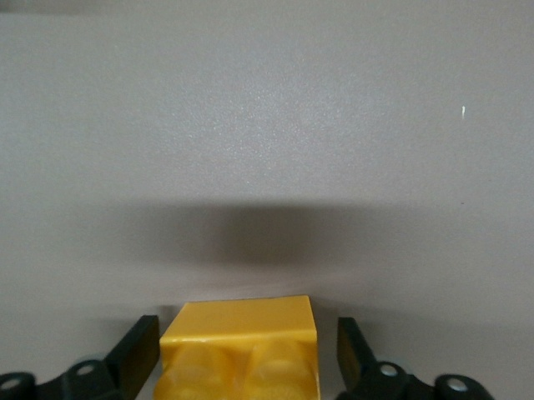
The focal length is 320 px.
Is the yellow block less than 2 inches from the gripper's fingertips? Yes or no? yes
